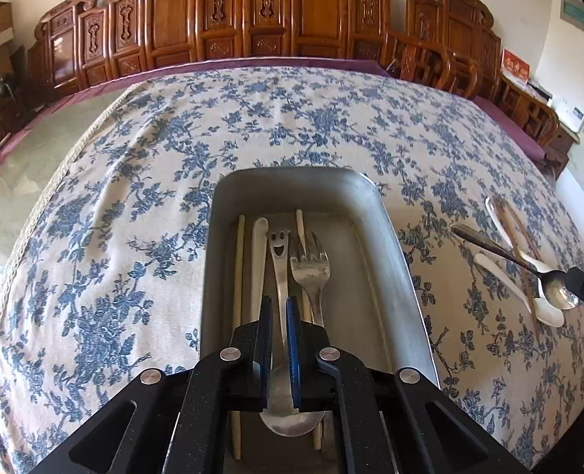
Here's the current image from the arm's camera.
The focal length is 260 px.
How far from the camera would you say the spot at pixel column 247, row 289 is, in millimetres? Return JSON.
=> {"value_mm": 189}
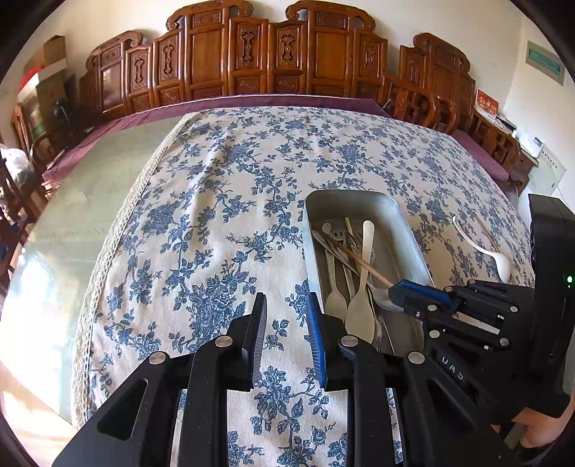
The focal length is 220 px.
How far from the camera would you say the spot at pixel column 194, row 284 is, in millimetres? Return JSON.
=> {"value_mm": 234}
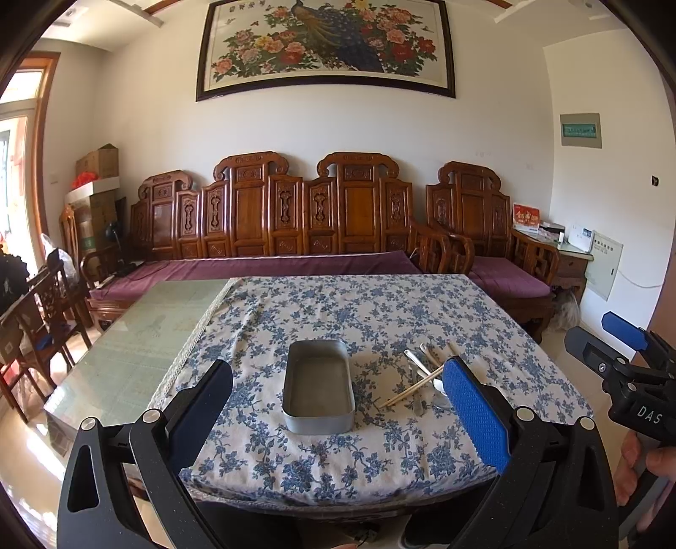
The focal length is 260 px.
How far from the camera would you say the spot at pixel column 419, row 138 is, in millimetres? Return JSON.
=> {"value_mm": 1478}
